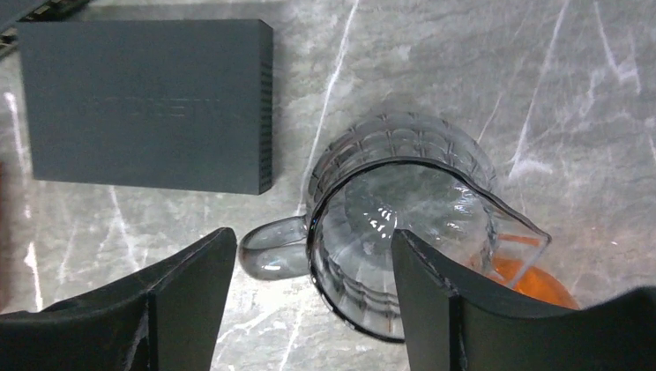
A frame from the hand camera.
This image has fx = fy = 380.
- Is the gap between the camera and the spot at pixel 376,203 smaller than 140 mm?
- no
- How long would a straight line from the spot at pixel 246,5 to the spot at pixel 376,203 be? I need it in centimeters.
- 14.6 cm
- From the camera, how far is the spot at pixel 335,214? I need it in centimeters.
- 24.8 cm
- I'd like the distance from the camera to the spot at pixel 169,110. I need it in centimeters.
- 22.6 cm
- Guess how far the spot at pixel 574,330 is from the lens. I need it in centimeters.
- 4.3 cm
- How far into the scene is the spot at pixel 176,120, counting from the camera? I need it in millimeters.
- 227 mm
